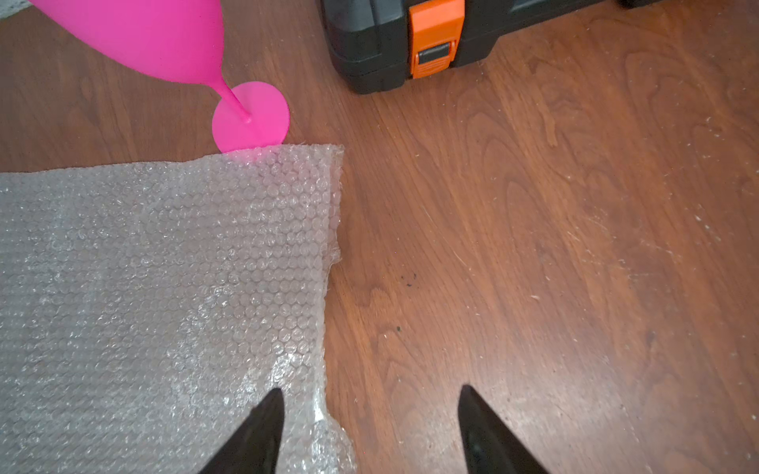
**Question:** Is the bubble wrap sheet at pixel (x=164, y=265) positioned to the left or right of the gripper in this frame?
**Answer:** Left.

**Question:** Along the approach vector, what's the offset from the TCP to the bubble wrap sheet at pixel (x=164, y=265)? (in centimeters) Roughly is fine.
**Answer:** Approximately 14cm.

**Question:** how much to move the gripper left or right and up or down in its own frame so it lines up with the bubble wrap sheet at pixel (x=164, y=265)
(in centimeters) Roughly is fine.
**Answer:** Left by 18cm and down by 3cm.

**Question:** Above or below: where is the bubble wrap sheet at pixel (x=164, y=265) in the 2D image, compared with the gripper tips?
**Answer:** Above.

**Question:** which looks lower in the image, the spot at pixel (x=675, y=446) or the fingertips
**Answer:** The spot at pixel (x=675, y=446).

